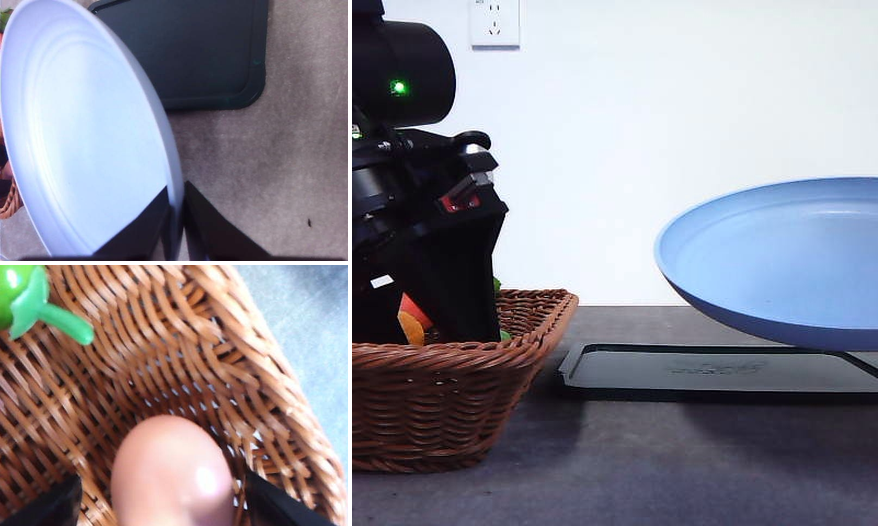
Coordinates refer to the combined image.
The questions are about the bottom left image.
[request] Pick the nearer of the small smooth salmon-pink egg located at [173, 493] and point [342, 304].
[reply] the small smooth salmon-pink egg located at [173, 493]
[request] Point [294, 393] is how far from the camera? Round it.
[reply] approximately 11 cm
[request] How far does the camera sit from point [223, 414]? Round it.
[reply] approximately 12 cm
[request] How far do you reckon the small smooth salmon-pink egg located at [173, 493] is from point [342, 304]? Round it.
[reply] approximately 17 cm
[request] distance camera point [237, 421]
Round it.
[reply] approximately 12 cm
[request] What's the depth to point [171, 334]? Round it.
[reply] approximately 11 cm
